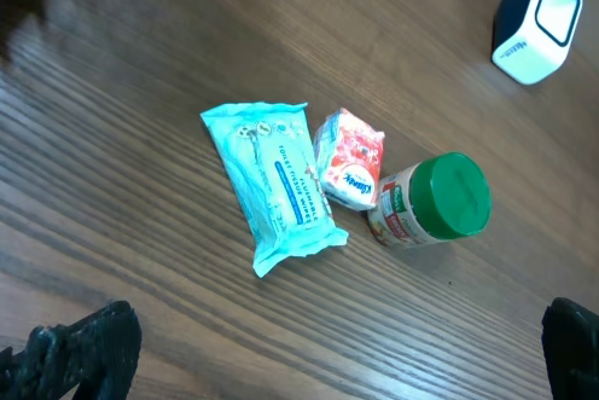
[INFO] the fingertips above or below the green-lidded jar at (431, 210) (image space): Below
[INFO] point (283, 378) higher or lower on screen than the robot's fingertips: Lower
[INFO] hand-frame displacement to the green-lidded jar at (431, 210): Right: 2.6 in, down: 2.8 in and forward: 7.0 in
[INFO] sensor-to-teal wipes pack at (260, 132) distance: 11.2 in
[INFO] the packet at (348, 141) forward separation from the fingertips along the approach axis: 9.0 in
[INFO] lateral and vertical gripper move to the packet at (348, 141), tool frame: Right: 0.2 in and down: 1.5 in
